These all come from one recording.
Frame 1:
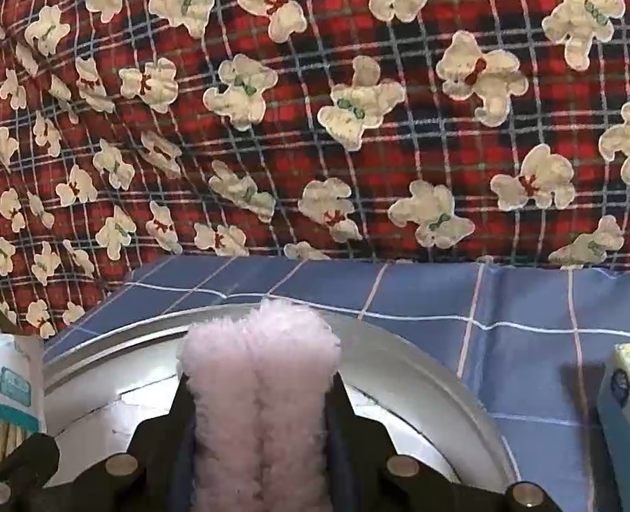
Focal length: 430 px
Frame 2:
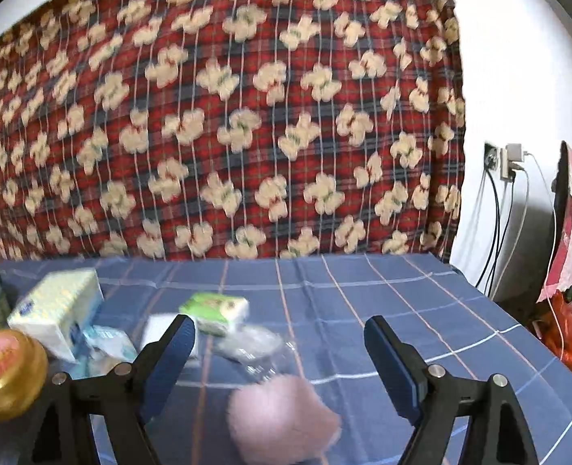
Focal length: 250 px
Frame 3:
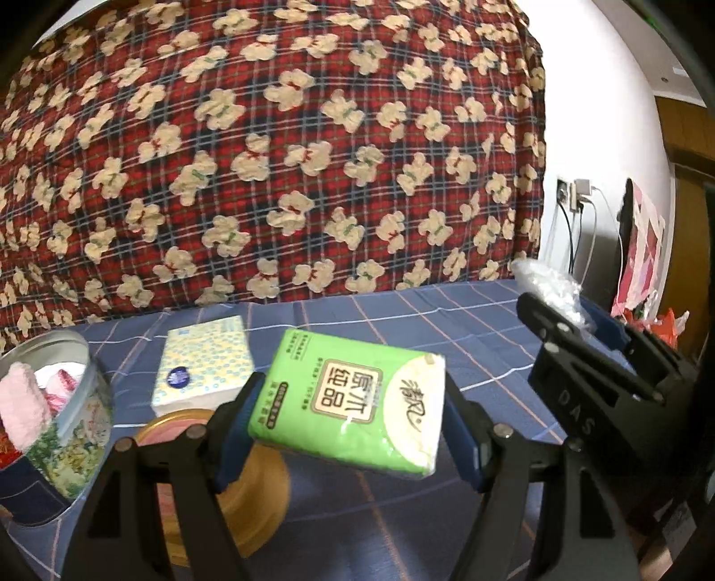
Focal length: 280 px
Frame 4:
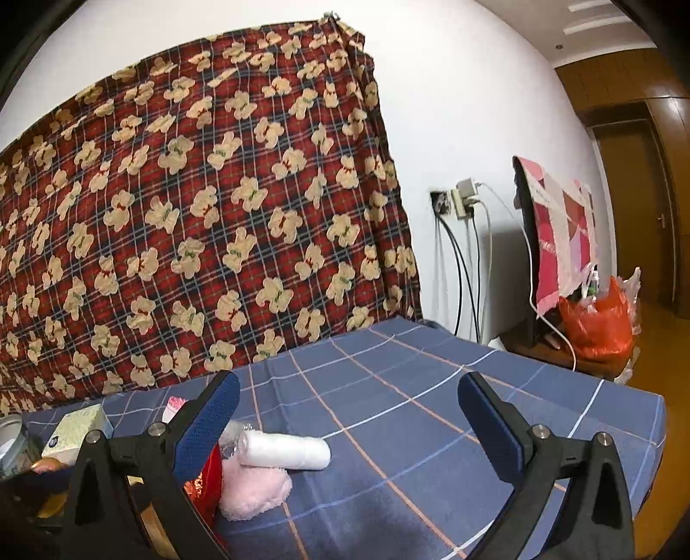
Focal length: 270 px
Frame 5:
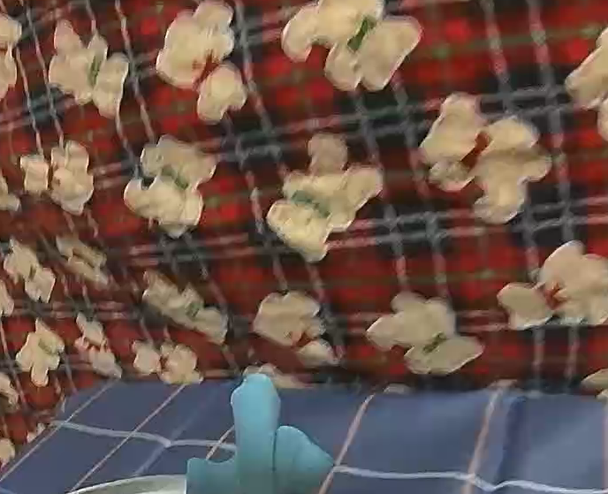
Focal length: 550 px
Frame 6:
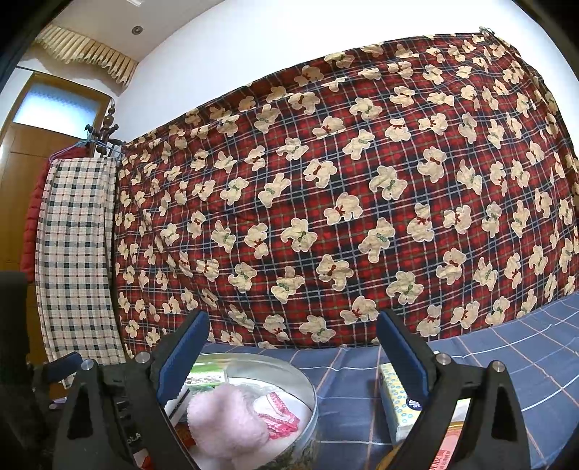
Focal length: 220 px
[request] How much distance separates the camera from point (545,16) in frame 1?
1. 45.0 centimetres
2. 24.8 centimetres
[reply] 2.
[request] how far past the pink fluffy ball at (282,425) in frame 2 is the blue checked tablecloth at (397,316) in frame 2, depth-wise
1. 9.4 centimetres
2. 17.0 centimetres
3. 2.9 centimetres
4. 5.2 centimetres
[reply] 2.
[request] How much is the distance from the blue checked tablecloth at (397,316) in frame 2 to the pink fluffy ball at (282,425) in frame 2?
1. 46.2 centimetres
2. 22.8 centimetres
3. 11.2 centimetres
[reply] 2.
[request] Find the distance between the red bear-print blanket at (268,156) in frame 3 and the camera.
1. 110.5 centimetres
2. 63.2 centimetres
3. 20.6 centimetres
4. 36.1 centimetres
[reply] 4.
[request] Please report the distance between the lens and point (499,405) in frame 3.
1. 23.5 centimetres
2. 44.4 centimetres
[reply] 1.
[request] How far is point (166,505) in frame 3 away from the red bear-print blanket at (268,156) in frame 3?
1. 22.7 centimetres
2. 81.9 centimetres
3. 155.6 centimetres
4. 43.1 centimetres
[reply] 4.
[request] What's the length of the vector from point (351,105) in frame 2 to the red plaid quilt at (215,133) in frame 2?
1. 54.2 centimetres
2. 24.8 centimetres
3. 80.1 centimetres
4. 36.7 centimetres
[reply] 2.
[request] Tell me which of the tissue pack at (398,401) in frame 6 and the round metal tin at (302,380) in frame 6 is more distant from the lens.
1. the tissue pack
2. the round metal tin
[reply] 2.
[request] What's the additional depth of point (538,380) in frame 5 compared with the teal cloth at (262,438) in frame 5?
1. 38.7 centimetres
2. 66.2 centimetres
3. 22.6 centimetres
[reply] 3.
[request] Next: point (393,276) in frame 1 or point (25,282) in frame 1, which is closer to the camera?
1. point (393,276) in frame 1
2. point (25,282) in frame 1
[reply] 1.
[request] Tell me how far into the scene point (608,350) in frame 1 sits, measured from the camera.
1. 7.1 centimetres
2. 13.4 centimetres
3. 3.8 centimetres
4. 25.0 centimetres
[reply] 4.
